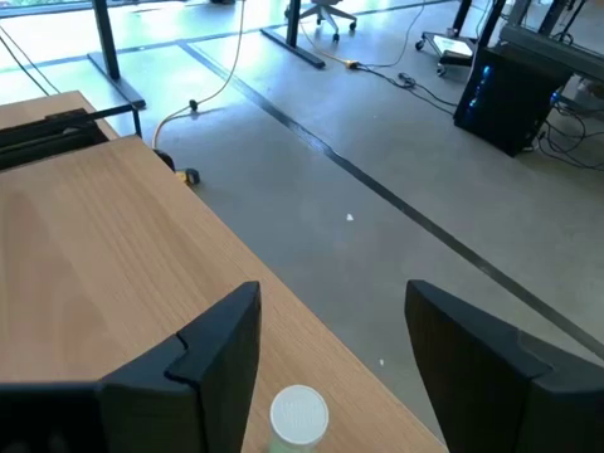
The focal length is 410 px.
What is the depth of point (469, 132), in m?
2.60
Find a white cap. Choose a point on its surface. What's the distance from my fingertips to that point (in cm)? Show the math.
Where the fingertips would meet: pixel (341, 296), depth ≈ 10.9 cm
White cap: pixel (300, 413), depth ≈ 17.9 cm
Ahead = object depth - fingertip depth = 17.9 - 10.9 = 7.0 cm
Right of the fingertips ≈ -1.1 cm
Down from the fingertips ≈ 6.4 cm
Distance = sqrt(ahead^2 + right^2 + down^2) = sqrt(7.0^2 + (-1.1)^2 + 6.4^2) = 9.5 cm
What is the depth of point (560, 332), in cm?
155.1
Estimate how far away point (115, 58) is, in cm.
244.9
